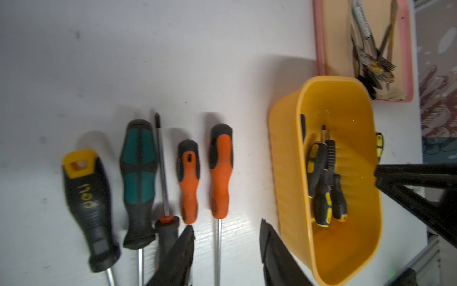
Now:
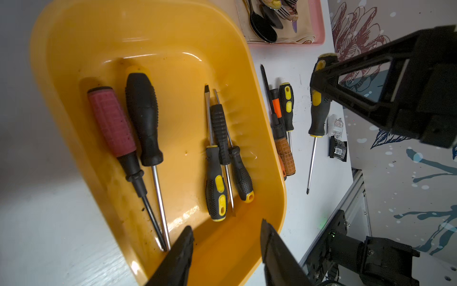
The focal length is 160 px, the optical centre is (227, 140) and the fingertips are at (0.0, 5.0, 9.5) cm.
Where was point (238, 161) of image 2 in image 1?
[338, 186]
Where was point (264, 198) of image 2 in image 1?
[356, 223]
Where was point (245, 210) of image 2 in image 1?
[336, 227]
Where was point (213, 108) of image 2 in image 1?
[328, 142]
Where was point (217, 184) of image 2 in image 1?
[327, 198]
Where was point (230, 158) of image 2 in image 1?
[333, 182]
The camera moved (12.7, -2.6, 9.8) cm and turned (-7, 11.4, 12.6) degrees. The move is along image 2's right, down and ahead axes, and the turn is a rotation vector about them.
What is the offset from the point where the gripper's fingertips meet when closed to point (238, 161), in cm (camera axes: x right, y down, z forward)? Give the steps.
Match in image 1: (338, 186)
Lens distortion: small
Without the rotation = (338, 186) rotated by (7, -11.4, -12.6) degrees = (299, 143)
Shift in x = 299 - 238 = 61 px
Pixels from centre = 299 - 227 = 72 px
Depth = (focal length · move right - pixels from centre · move ahead) / shift = (160 · 12.7 - 72 · 9.8) / 61 = (2032 - 705.6) / 61 = 1326.4 / 61 = 21.7 cm
Right of the camera ≈ 1.5 cm
Down from the camera ≈ 2.6 cm
From the fingertips = (right, down, depth) - fingertips = (1.5, 2.6, 21.7) - (0.0, 5.0, 9.5) = (1.5, -2.4, 12.2) cm
Would the fingertips close on that exact spot? no
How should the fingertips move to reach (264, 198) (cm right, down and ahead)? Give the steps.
Match in image 1: (356, 223)
Lens distortion: small
Without the rotation = (356, 223) rotated by (7, -11.4, -12.6) degrees = (317, 170)
Shift in x = 317 - 264 = 53 px
Pixels from centre = 317 - 227 = 90 px
Depth = (focal length · move right - pixels from centre · move ahead) / shift = (160 · 12.7 - 90 · 9.8) / 53 = (2032 - 882) / 53 = 1150 / 53 = 21.7 cm
Right of the camera ≈ 5.1 cm
Down from the camera ≈ 7.3 cm
From the fingertips = (right, down, depth) - fingertips = (5.1, 7.3, 21.7) - (0.0, 5.0, 9.5) = (5.1, 2.3, 12.2) cm
Would the fingertips close on that exact spot? no
